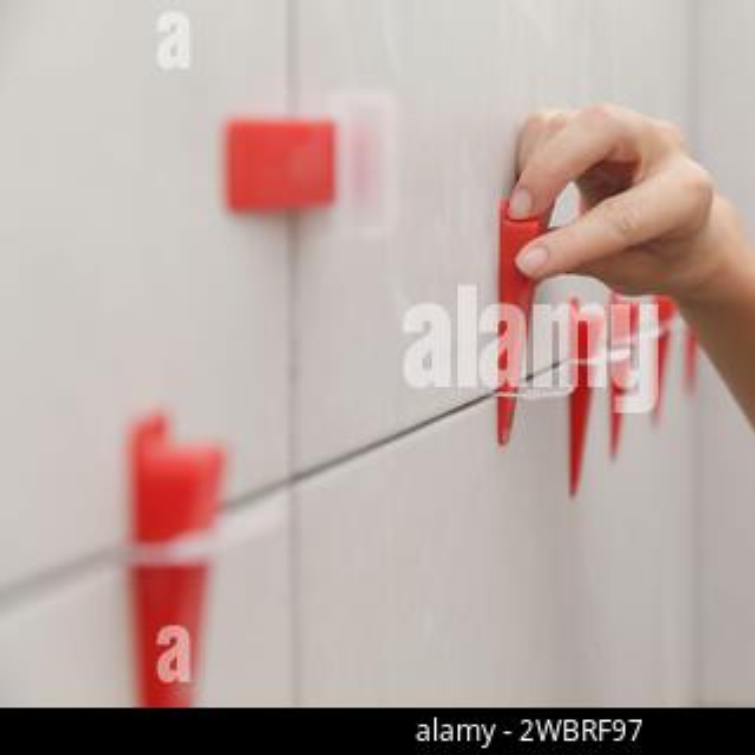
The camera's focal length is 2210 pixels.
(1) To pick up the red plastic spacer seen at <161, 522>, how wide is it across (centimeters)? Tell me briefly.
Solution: The estimated width of the red plastic spacer seen at <161, 522> is 2.3 cm.
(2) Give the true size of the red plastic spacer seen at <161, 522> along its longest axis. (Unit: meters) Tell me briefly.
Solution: Taking its longest dimension, the red plastic spacer seen at <161, 522> measures about 0.085 m.
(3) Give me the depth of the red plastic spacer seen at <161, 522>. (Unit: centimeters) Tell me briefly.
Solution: The red plastic spacer seen at <161, 522> is at a depth of 65.7 cm.
